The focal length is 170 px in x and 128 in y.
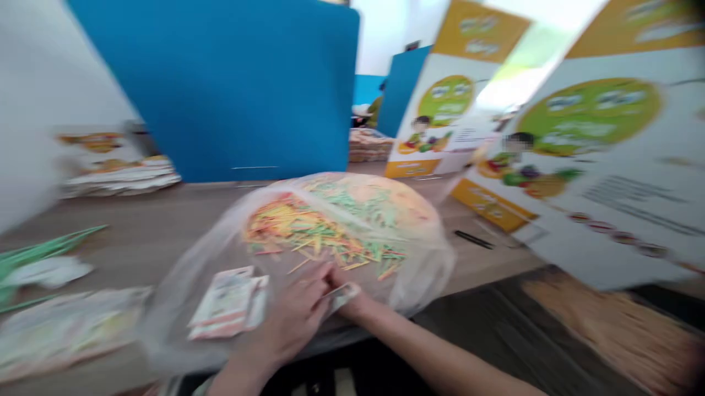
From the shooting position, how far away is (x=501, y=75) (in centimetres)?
124.6

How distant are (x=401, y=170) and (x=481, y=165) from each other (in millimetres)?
280

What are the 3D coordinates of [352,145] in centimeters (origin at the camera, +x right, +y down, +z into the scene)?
(2.4, -33.2, 82.3)

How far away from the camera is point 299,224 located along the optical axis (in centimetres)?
46.0

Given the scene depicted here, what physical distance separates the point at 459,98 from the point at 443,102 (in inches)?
2.14

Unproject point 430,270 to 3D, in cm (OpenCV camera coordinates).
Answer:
(18.1, 21.3, 37.5)

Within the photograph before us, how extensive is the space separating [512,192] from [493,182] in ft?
0.213

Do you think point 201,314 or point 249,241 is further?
point 249,241

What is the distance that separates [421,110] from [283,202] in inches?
22.74

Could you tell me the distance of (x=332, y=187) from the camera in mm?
539

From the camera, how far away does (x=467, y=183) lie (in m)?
0.625

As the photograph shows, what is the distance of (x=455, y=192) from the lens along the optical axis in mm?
666

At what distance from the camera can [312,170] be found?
674mm

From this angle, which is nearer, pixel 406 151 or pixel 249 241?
pixel 249 241

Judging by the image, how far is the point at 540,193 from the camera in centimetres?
44.3

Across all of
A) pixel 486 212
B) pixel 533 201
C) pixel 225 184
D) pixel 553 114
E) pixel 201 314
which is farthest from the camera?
pixel 225 184

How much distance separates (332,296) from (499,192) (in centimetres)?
60.3

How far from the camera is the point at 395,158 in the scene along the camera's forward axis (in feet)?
2.296

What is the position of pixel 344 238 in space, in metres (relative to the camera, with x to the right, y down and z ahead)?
(-0.008, 0.140, 0.442)

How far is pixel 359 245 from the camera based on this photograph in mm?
430

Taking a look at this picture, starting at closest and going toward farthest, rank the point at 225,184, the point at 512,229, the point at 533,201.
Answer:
the point at 533,201 → the point at 512,229 → the point at 225,184

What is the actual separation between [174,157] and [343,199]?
0.683 m
